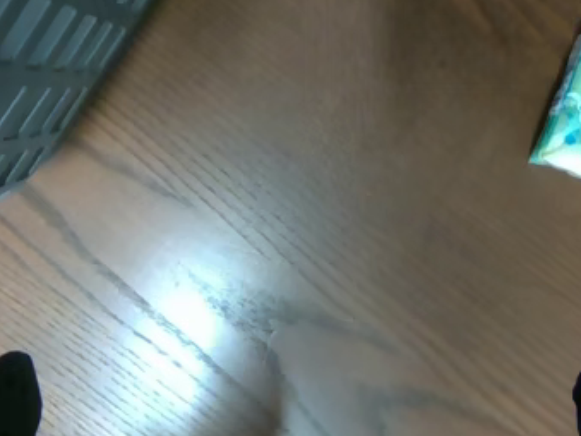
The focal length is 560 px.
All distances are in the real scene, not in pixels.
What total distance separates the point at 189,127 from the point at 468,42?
0.166 meters

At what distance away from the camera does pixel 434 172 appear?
1.045ft

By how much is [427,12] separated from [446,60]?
1.13 inches

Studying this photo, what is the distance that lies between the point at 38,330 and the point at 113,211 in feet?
0.296

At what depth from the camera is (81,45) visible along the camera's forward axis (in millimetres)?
253

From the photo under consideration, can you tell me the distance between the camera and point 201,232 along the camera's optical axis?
0.332m

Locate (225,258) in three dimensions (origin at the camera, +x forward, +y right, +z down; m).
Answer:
(0.334, -0.038, 0.024)

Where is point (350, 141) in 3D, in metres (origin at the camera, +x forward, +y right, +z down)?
(0.318, 0.035, -0.044)

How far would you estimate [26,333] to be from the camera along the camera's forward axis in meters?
0.350

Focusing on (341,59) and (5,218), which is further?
(5,218)

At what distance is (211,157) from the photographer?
32.5 centimetres

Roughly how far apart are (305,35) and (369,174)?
0.087 metres

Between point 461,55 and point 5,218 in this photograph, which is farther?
point 5,218

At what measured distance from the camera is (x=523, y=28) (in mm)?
302

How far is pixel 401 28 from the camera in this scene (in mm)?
306

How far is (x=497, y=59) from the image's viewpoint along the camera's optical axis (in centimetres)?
30.6

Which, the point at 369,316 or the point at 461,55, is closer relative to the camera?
the point at 461,55

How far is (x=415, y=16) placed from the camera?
0.305m

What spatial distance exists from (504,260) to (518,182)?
4.6 centimetres

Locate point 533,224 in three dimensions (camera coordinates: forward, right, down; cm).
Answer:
(32.0, 14.1, 0.3)

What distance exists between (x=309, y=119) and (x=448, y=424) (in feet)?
0.668
